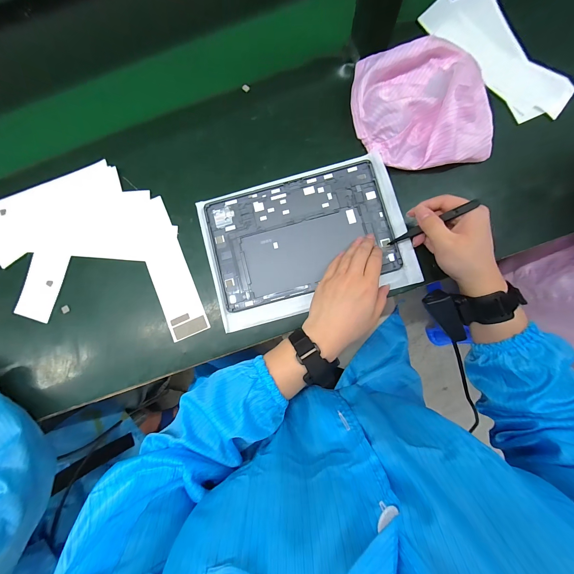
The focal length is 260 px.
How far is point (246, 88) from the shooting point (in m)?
0.418

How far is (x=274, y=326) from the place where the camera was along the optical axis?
376 mm

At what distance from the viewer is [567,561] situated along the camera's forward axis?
15.1 cm

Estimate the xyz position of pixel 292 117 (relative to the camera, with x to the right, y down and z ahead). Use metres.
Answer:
(0.009, -0.270, 0.419)

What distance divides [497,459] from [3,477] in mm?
526

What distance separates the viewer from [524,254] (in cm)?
51.9

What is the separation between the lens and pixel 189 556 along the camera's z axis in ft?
0.561

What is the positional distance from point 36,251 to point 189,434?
1.254 feet

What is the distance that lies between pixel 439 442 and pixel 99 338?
0.457m

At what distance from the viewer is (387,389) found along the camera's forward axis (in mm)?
486

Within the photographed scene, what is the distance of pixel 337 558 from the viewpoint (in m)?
0.164

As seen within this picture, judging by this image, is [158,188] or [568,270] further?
[568,270]

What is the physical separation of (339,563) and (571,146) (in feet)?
1.901

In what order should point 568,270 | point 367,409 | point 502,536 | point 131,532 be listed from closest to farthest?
point 502,536, point 131,532, point 367,409, point 568,270

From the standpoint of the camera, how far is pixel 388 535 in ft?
0.522

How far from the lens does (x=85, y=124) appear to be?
1.331 ft

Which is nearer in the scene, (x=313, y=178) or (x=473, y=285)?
(x=473, y=285)

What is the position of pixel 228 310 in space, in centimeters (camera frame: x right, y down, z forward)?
(-8.3, 3.4, 37.6)

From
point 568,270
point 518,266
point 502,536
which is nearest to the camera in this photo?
point 502,536

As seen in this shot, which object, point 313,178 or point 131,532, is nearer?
point 131,532

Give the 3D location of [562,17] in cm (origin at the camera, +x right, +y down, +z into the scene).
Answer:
(43.1, -42.1, 41.1)

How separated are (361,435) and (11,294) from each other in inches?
21.20

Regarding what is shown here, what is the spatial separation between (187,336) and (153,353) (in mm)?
57
